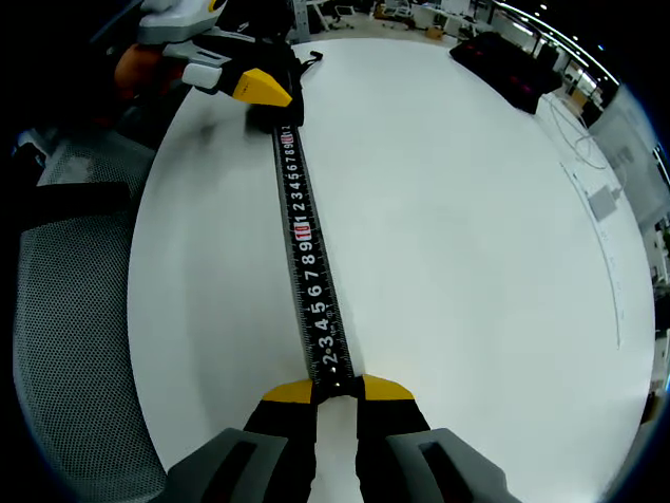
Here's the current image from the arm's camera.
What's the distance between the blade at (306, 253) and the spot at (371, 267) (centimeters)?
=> 4.4
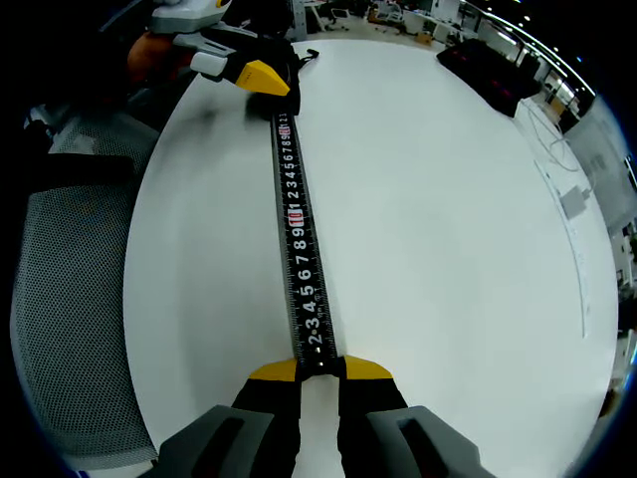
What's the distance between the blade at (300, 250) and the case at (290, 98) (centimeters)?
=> 17.0
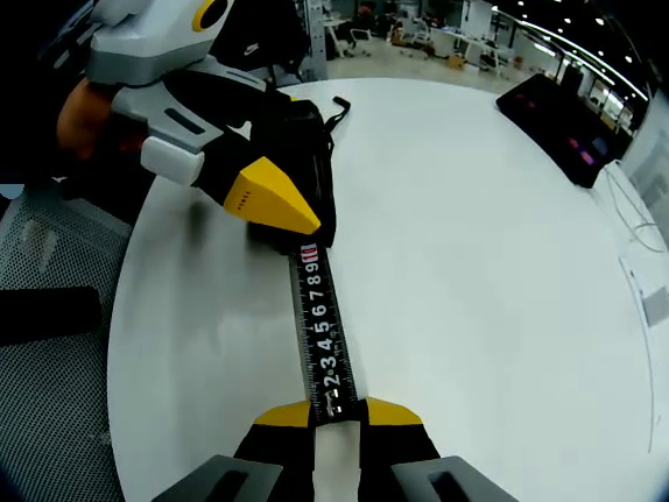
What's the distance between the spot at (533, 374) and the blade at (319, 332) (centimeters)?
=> 15.0
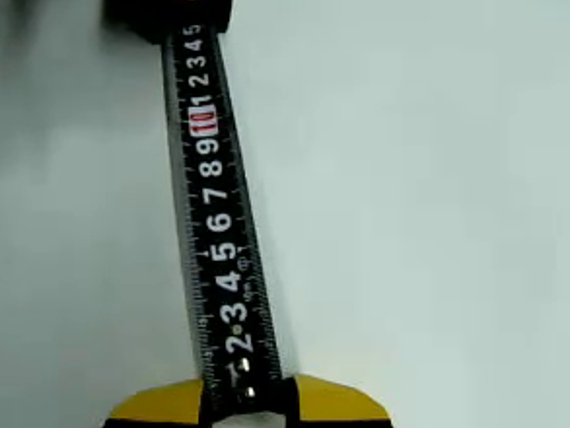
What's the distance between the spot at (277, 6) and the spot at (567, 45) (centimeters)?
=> 17.3
